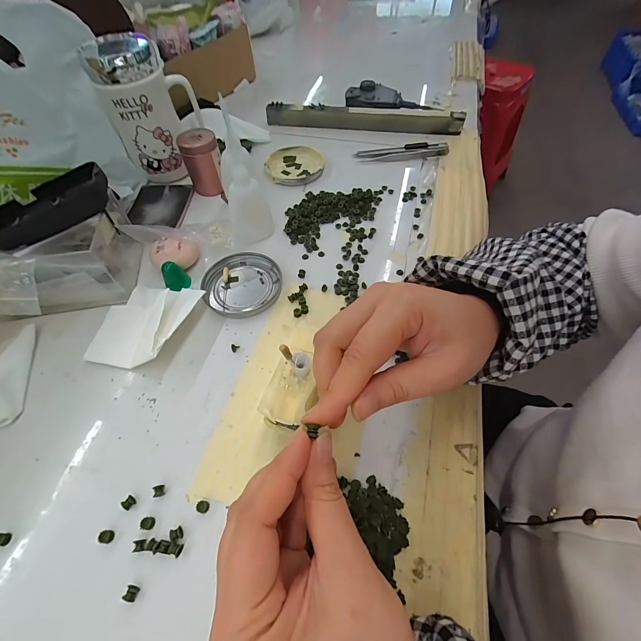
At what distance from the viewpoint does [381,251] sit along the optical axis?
0.350 metres

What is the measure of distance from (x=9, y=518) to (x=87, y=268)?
0.192 m

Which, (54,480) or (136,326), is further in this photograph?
(136,326)

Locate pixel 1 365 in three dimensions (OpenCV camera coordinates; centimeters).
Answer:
(-26.3, 3.7, 26.3)

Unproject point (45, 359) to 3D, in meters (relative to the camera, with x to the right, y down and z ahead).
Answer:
(-0.248, 0.035, 0.287)

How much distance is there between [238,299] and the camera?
316 mm

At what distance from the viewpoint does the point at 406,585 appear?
7.64 inches

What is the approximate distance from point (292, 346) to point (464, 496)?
16.1 cm

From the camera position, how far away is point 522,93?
133.6 centimetres

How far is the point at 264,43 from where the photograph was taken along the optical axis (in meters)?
0.745

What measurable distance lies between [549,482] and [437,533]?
14.2 centimetres

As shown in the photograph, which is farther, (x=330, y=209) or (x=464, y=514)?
(x=330, y=209)

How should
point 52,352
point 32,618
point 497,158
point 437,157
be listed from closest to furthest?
point 32,618
point 52,352
point 437,157
point 497,158

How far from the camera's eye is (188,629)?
18.9 centimetres

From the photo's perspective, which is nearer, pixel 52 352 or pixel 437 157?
pixel 52 352

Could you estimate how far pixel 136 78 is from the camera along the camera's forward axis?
1.135 ft

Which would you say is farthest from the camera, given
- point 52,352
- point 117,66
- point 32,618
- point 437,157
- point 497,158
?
point 497,158

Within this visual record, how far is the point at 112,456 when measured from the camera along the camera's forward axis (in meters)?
0.241

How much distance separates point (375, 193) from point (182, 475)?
0.366 m

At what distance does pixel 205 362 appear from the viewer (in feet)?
0.931

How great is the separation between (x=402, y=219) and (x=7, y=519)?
17.12 inches

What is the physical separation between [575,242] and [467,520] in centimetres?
25.2

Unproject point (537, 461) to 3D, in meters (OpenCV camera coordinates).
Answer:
(0.207, 0.134, 0.304)
